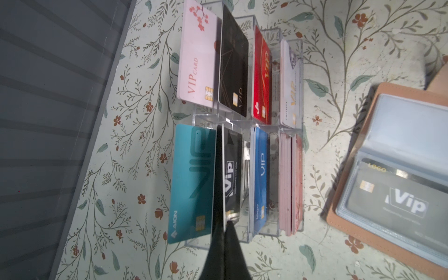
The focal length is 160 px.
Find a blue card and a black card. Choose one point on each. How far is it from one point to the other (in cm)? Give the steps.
Blue card: pixel (195, 141), depth ≈ 13.6 cm
Black card: pixel (232, 97), depth ≈ 15.1 cm
Gap across the image ≈ 5.1 cm
Depth gap = 15.1 − 13.6 = 1.5 cm
Straight-line distance = √(gap across the image² + depth gap²) = √(5.1² + 1.5²) = 5.3 cm
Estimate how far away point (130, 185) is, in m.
0.27
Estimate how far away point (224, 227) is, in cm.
8.6
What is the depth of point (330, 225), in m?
0.18
